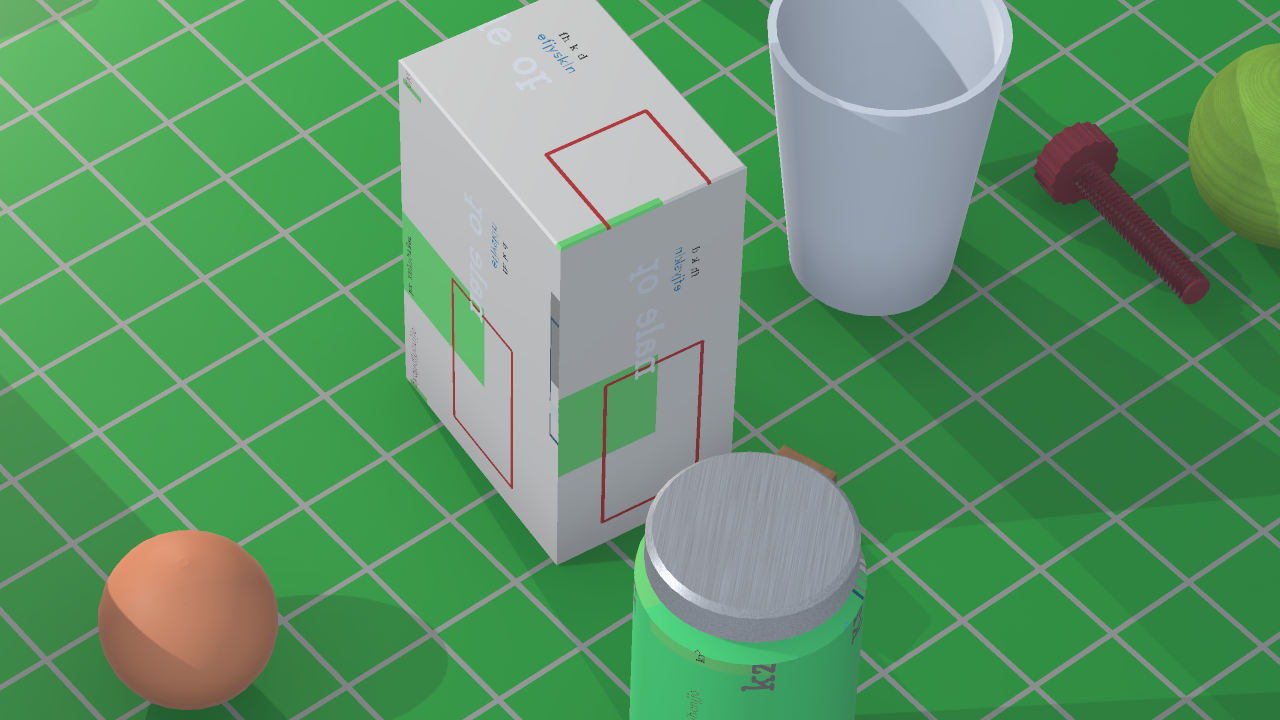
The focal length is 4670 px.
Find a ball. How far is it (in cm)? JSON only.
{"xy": [188, 619], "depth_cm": 144.4}
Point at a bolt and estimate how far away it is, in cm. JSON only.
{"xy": [1089, 178], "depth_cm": 162.3}
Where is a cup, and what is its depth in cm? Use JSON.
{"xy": [881, 165], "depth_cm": 153.4}
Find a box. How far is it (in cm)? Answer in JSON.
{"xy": [568, 266], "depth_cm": 142.1}
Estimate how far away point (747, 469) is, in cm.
137.6
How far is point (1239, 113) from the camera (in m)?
1.59
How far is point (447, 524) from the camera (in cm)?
153.7
